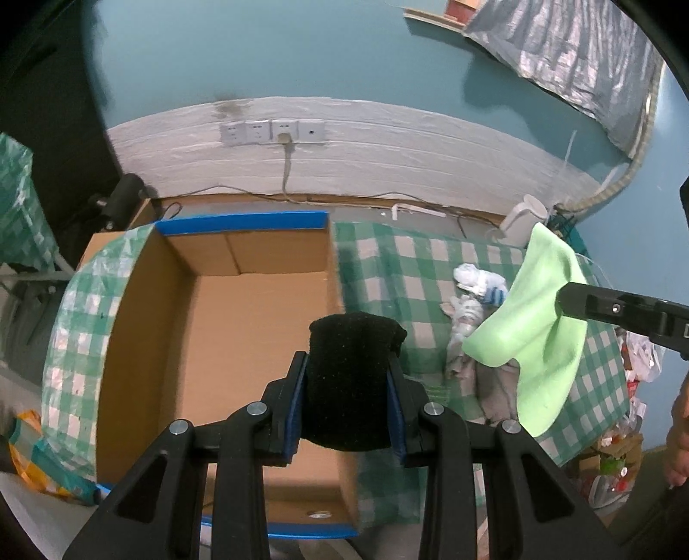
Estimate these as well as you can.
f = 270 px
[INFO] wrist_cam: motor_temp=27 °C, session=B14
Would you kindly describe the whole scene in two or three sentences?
A black gripper in the foreground holds a dark, bundled piece of fabric near a cardboard box with blue edges. To the right, another gripper holds a light green cloth above a green and white checkered covering with some crumpled fabric items on it. Behind them is a blue wall with a whitish lower section and a row of power sockets.

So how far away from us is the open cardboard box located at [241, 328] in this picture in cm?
32.3

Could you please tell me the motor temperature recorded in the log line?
27 °C

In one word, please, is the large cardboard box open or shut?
Open

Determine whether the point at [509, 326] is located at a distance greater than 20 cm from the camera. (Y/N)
N.

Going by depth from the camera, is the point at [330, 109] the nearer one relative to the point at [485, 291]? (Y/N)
N.

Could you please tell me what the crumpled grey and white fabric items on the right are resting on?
A checkered cloth

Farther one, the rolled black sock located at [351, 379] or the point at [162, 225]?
point at [162, 225]

